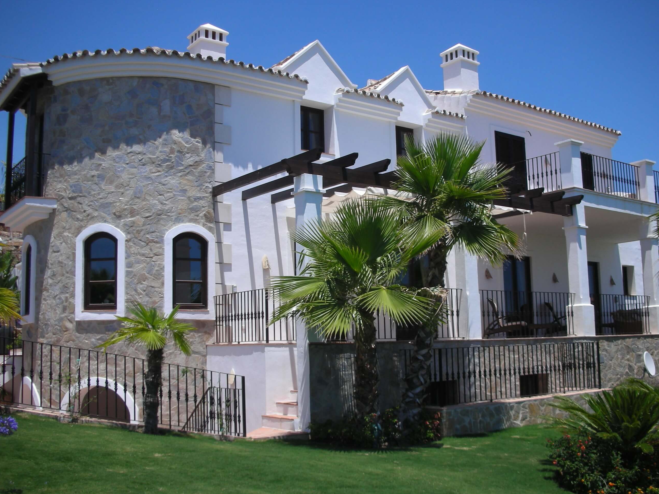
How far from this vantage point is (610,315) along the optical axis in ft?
67.5

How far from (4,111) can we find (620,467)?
15.5 metres

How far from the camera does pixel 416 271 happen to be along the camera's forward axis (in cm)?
1750

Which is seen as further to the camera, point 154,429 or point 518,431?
point 518,431

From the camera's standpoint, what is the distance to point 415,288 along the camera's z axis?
36.3ft

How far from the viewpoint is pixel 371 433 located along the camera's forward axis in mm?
10419

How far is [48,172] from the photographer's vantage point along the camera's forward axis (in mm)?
14646

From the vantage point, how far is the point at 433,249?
11542mm

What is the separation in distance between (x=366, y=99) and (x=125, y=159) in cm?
649

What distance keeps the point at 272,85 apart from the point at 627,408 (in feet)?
33.9

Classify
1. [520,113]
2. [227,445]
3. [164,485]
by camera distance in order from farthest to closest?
[520,113]
[227,445]
[164,485]

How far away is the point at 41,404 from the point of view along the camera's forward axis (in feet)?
39.5

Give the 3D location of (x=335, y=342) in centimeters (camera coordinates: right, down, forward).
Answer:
(10, 166, 1146)

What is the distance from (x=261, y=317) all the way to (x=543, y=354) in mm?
6595

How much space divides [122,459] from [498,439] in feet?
22.2

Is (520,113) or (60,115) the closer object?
(60,115)

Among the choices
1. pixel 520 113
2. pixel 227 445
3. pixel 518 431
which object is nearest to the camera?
pixel 227 445

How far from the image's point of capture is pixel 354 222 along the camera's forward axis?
10.5m

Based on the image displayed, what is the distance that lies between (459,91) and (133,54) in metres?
9.95

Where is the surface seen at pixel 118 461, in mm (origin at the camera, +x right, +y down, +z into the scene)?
(-2529, 2582, 7935)

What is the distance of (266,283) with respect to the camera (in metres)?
15.2

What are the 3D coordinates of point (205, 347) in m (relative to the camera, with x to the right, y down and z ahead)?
(-2.64, 2.14, 14.11)

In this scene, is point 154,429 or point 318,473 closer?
point 318,473
